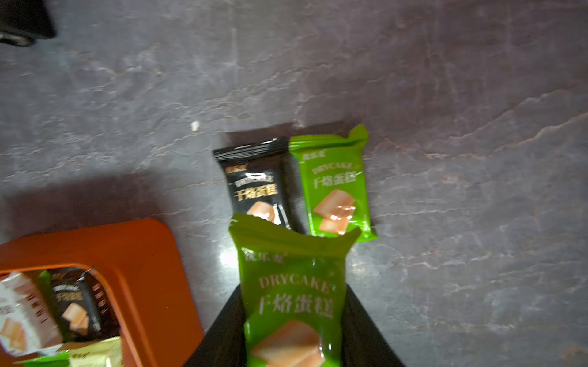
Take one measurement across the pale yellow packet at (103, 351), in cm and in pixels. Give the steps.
Physical size ≈ 4.6 cm
Edge pixels: (69, 351), (122, 351)
Size in the image = 122 - 69 = 53 px
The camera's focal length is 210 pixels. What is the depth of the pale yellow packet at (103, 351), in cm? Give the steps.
Depth = focal length × physical size / size in the image = 210 × 4.6 / 53 = 18.2 cm
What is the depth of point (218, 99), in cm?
15.6
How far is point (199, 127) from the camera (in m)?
0.162
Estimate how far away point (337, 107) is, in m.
0.148
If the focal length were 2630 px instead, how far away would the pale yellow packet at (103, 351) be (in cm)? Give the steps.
Depth = focal length × physical size / size in the image = 2630 × 4.6 / 53 = 228.3 cm
